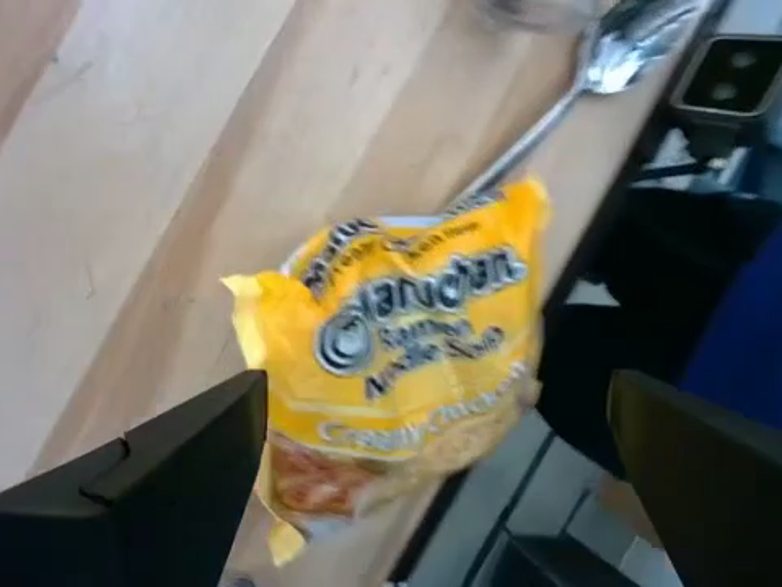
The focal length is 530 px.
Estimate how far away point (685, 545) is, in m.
0.08
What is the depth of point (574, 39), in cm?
22.9
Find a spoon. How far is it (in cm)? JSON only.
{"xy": [628, 39], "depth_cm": 22.9}
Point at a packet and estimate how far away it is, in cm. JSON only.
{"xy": [388, 328], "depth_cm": 16.8}
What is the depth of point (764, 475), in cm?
6.8
